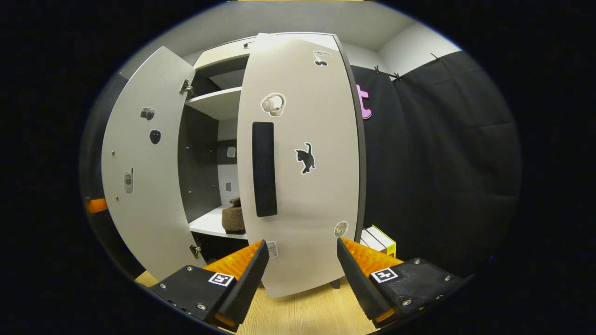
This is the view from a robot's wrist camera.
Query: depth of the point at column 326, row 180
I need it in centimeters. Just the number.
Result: 25.4
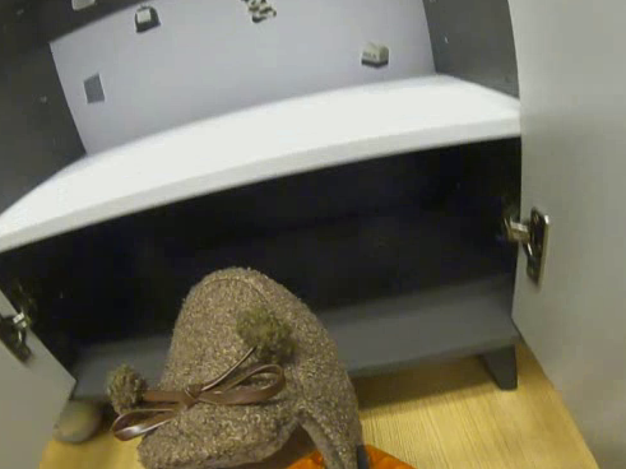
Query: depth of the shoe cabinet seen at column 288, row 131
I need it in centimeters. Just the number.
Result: 30.7
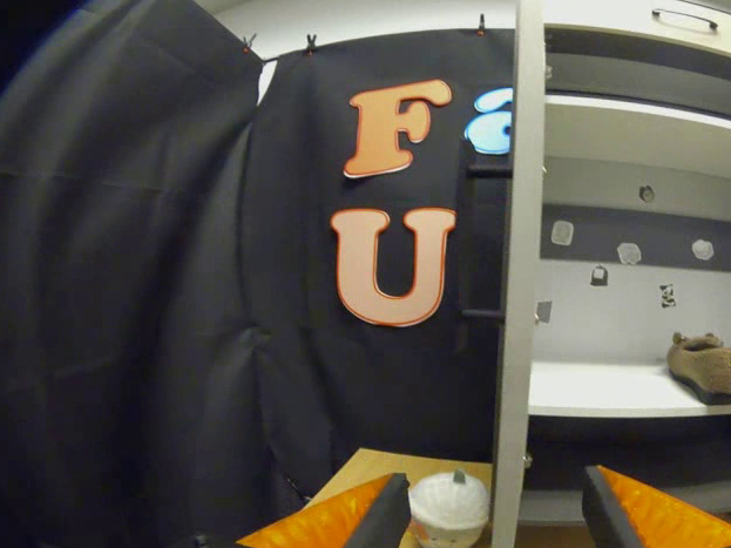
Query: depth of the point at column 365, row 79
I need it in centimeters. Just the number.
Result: 105.7
